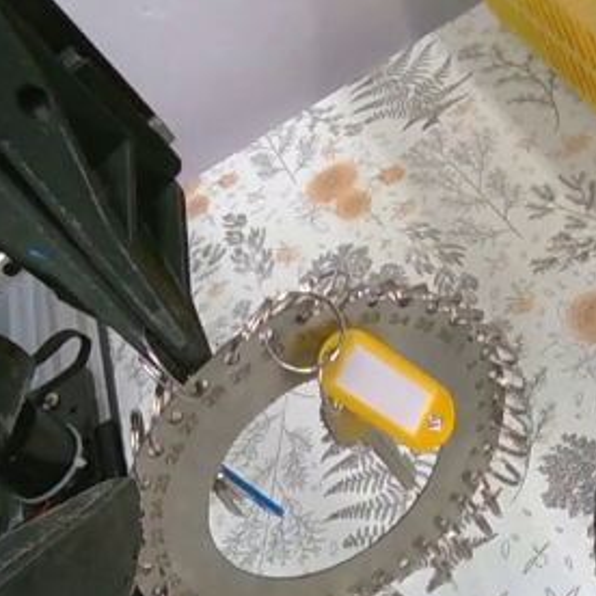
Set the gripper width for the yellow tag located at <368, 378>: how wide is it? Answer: 19 mm.
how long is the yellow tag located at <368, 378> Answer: 43 mm.
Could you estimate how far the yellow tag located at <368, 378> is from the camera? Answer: 228 mm.
